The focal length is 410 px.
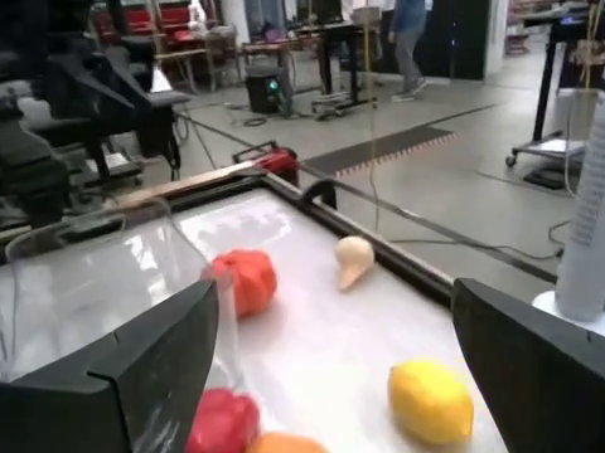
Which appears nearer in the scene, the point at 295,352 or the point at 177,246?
the point at 295,352

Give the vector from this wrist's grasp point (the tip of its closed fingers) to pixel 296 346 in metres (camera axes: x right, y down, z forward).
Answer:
(-0.014, 0.102, 0.302)

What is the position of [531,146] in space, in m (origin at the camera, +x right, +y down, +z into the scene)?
(1.822, -0.637, 3.293)

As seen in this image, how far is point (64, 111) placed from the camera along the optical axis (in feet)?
1.286

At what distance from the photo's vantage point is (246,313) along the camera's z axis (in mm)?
460

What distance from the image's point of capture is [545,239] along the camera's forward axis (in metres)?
2.298

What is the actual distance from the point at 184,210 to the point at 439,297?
50.1cm

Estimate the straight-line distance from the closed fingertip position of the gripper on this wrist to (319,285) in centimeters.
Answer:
39.9

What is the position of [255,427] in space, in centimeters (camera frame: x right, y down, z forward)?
(-3.3, 13.8, 28.1)

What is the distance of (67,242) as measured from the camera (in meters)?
0.668

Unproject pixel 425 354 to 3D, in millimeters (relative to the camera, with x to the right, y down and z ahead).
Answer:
(115, 120, 385)

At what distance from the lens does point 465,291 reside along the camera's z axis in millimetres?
100

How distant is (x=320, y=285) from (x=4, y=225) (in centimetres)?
63.6

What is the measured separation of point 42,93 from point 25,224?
465 mm

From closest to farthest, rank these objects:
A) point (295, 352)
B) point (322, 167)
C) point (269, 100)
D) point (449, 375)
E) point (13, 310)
point (449, 375), point (295, 352), point (13, 310), point (322, 167), point (269, 100)

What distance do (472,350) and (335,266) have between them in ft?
1.457

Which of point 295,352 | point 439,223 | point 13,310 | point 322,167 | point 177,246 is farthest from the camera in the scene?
point 322,167

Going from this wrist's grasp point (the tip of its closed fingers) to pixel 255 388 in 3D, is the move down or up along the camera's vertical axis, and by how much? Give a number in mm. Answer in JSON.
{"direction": "down", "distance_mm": 127}

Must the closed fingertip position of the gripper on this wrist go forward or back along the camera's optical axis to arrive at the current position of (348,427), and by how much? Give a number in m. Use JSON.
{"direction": "forward", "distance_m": 0.214}

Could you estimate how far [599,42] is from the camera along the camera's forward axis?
2.737 meters

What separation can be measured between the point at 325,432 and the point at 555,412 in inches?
11.15

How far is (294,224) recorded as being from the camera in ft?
2.190

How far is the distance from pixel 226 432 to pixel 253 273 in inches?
8.05

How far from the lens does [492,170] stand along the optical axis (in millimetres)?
3287

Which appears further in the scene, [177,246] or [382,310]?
[177,246]

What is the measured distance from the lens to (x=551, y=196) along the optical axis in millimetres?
2780

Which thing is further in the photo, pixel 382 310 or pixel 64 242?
pixel 64 242
